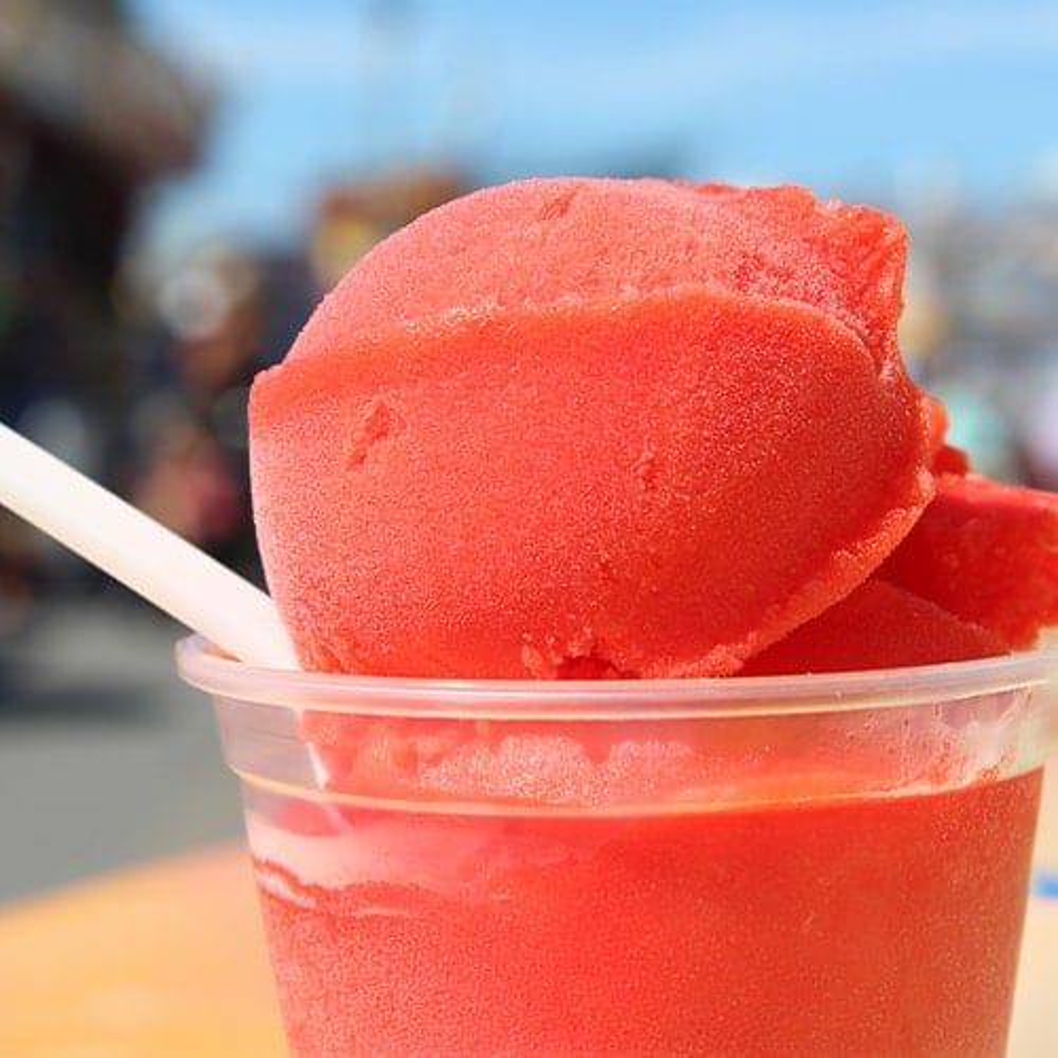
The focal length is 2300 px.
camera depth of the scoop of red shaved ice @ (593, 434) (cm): 21
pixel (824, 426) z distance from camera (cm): 22
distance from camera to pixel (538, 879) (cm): 21
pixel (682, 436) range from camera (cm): 21
